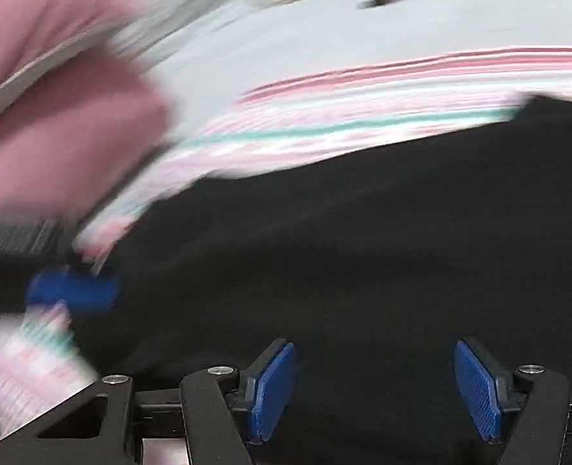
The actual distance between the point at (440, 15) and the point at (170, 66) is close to 69.4 centimeters.
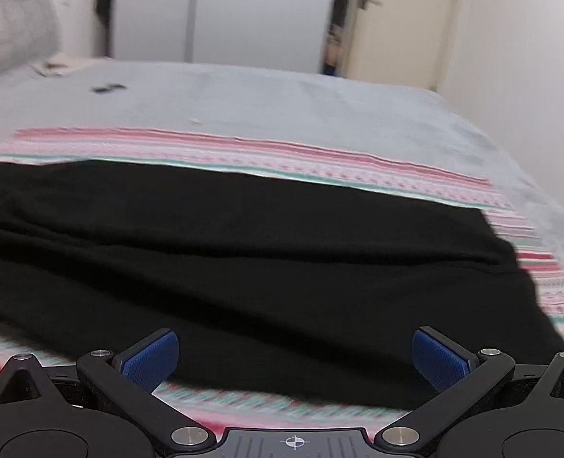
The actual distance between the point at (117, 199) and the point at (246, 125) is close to 36.8 centimeters.
